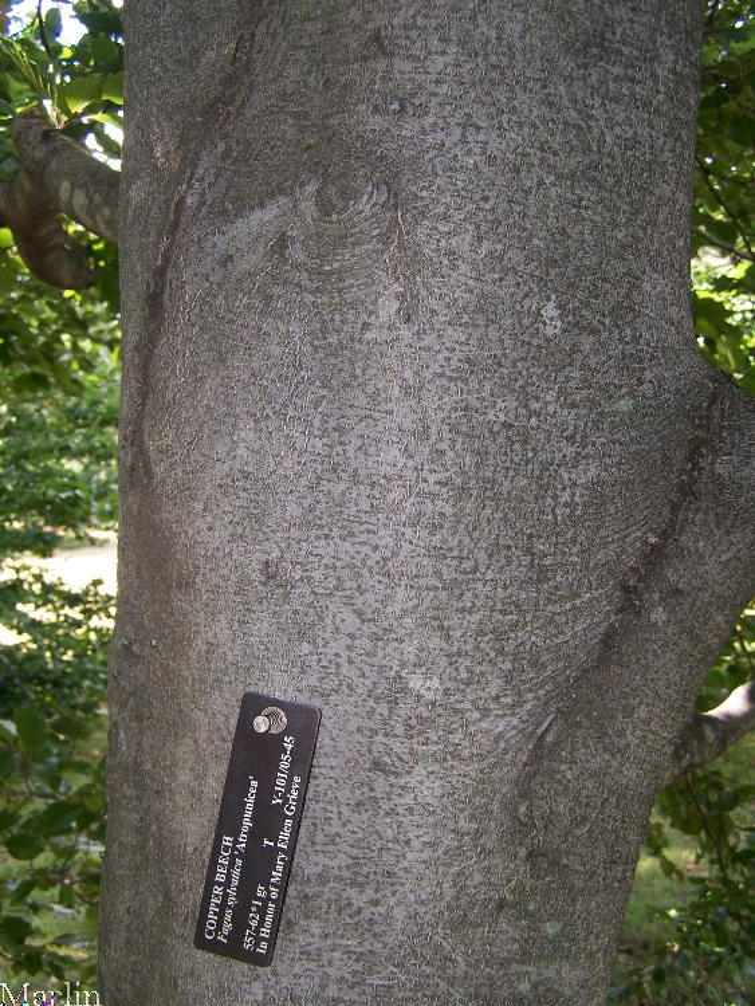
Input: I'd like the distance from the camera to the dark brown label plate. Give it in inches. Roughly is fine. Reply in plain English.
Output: I'd say 22 inches.
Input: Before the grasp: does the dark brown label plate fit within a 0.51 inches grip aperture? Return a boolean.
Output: False
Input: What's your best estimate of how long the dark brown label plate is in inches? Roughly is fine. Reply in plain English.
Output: I make the dark brown label plate about 4 inches.
